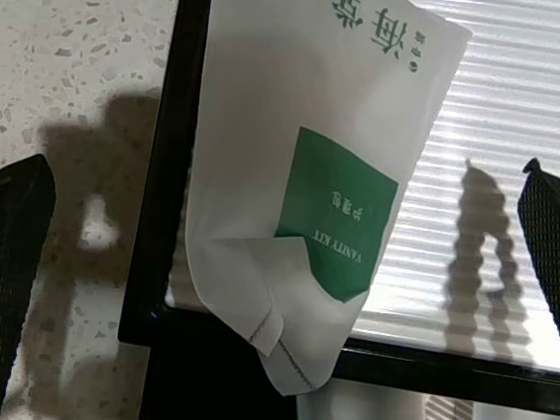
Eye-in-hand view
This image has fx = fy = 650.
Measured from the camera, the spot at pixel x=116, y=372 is 20.7 centimetres away.
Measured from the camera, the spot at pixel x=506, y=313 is 14.8 centimetres away.
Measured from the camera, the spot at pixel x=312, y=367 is 13.6 centimetres away.
